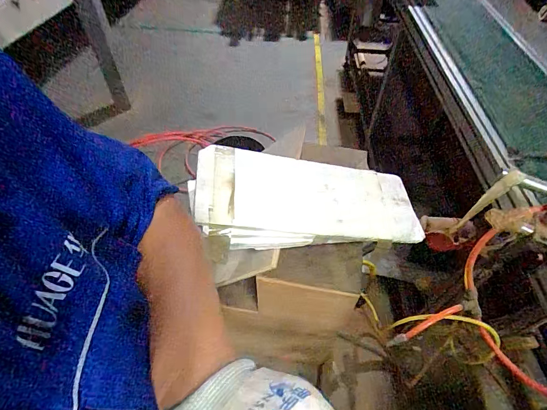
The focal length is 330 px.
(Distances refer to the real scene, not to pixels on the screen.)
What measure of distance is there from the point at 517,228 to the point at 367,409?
37.98 inches

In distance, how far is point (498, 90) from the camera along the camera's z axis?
124.7 cm

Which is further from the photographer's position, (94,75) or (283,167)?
(283,167)

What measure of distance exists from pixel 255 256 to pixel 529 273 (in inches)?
23.23

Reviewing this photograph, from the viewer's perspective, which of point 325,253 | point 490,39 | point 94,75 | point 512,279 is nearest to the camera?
point 94,75

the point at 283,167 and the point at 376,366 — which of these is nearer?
the point at 283,167

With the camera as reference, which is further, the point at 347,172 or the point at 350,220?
the point at 347,172

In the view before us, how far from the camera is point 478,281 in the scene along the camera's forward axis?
717 mm

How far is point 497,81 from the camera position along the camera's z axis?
1.213 m

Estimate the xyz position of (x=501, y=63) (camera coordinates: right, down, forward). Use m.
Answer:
(0.897, -0.554, 1.236)

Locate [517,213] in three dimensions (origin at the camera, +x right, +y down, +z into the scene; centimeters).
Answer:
(45.7, 1.7, 58.8)

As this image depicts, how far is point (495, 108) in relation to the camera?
1.276 m

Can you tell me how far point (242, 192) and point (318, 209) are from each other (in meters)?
0.180

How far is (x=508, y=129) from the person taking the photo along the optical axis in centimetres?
126.3

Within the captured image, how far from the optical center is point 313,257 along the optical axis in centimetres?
84.5

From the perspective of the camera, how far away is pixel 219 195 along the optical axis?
0.715m

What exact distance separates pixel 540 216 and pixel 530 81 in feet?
2.950

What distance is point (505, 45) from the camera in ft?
4.048

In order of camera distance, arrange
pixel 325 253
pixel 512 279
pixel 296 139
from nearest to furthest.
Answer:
pixel 512 279, pixel 325 253, pixel 296 139

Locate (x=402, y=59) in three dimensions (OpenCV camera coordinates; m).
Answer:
(0.553, -0.620, 1.379)

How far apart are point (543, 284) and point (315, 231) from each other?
481mm

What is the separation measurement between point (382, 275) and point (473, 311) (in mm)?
744

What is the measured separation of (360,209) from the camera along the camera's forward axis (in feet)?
2.655
